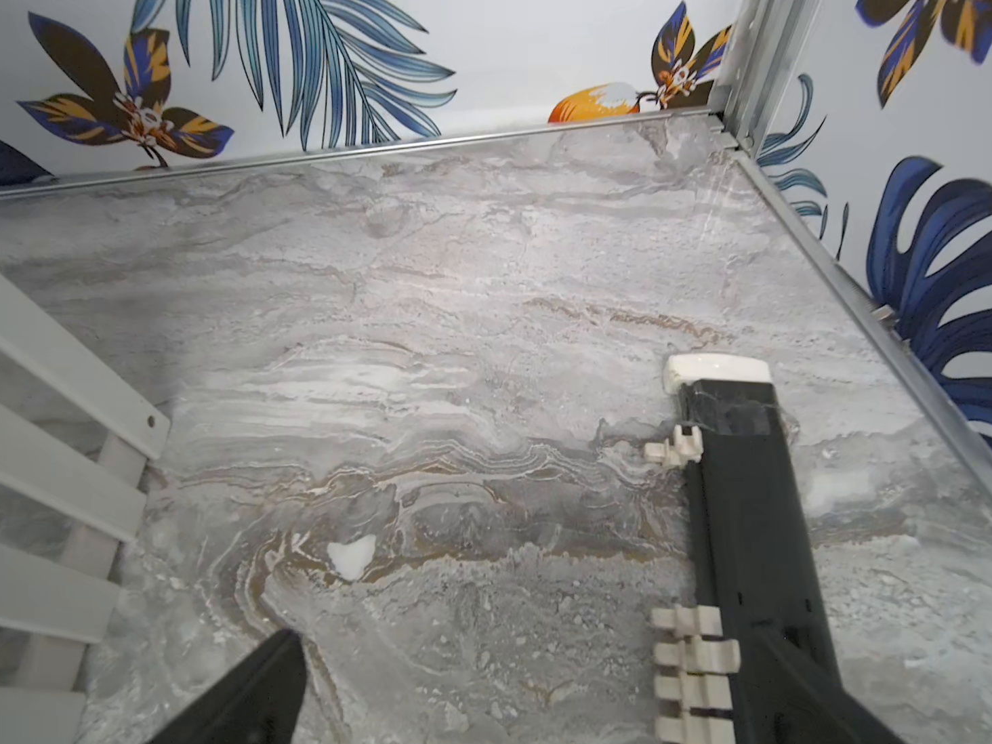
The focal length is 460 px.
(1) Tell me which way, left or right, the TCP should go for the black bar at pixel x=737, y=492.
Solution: It's right for the black bar at pixel x=737, y=492.
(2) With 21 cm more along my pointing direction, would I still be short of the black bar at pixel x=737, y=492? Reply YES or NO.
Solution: NO.
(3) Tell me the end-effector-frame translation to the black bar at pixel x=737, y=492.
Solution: You'd move 8.9 cm right, 3.5 cm down and 9.8 cm forward.
